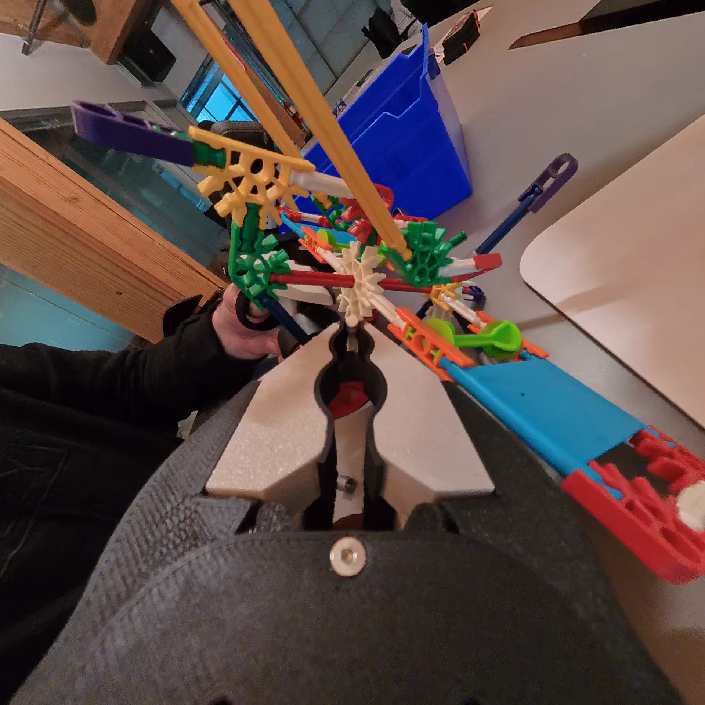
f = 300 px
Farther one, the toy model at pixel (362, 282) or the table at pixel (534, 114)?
the table
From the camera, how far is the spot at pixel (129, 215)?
679 mm
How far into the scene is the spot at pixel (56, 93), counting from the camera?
2749 mm
